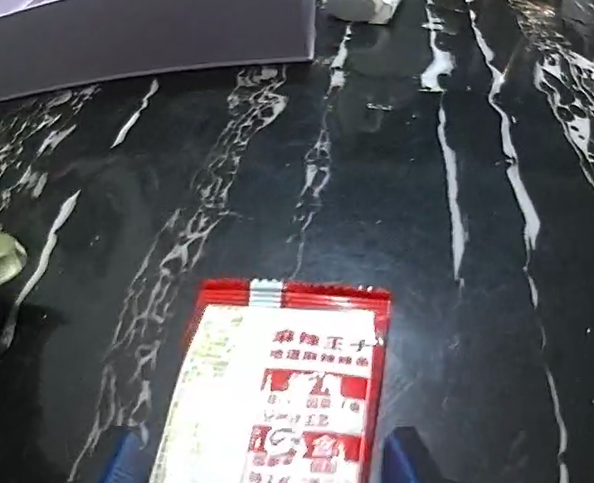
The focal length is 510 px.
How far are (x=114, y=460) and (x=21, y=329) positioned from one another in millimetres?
92

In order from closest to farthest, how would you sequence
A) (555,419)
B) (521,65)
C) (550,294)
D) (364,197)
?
(555,419) → (550,294) → (364,197) → (521,65)

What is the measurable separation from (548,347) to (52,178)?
21.6 cm

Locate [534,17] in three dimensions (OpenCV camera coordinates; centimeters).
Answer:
(17.4, -16.7, 32.1)

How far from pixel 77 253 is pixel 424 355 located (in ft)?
0.427

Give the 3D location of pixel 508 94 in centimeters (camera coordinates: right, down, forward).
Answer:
(10.9, -7.8, 24.2)

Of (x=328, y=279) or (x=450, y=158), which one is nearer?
(x=328, y=279)

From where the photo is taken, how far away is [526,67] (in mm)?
264

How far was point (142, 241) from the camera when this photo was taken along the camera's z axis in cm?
18.4

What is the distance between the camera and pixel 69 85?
283mm

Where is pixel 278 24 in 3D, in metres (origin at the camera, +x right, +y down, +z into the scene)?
(-0.008, -0.117, 0.257)

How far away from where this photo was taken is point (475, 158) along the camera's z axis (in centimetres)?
20.5

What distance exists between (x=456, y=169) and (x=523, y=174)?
2.9 cm

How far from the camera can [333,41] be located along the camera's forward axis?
29.1cm

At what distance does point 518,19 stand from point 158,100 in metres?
0.252

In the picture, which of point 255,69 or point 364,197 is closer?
point 364,197

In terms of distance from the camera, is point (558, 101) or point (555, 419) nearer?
point (555, 419)

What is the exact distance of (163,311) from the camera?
16.0cm

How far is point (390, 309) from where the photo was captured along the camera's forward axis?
0.155 metres

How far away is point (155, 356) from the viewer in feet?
0.489

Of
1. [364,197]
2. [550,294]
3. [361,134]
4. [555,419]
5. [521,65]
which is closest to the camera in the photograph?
[555,419]

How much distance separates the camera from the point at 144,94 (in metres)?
0.263

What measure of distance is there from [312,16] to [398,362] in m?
0.226
